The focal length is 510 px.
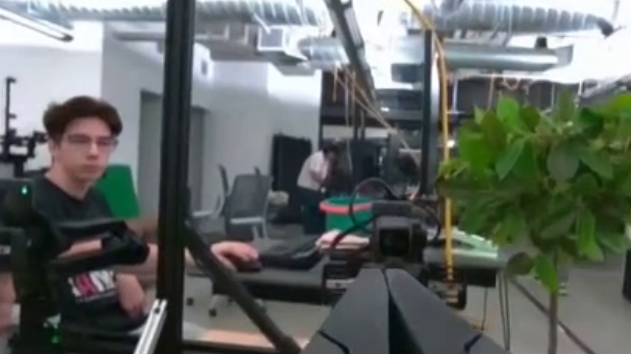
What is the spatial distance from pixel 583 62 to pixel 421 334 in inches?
203.48

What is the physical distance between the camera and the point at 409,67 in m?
4.71

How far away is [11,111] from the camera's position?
482.2 cm

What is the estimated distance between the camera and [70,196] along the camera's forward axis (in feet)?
4.91

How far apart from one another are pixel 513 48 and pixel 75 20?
158.85 inches

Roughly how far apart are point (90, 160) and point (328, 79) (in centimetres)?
354.5

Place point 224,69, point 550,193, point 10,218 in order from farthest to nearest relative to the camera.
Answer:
point 224,69
point 10,218
point 550,193

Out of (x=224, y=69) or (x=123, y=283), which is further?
(x=224, y=69)

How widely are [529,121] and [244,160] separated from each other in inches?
182.38

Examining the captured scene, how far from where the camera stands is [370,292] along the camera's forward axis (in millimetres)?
91

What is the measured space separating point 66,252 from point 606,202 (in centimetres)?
85.9

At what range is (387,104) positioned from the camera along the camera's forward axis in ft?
15.45

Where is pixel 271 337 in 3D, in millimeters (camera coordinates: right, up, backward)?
(-71, -263, -816)

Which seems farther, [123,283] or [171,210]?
[123,283]

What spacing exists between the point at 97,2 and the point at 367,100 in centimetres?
251.4

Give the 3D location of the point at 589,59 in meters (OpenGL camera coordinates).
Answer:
(2.495, 1.065, -4.493)

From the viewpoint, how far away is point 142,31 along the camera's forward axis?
16.279 feet

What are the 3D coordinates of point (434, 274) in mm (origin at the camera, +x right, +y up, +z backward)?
(156, -127, -647)

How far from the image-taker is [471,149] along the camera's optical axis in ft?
1.65

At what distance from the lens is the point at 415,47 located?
4.72 m

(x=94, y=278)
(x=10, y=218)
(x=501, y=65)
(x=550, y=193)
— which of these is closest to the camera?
(x=550, y=193)

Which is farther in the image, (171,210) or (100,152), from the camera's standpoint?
(100,152)

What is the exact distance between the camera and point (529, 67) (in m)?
4.61
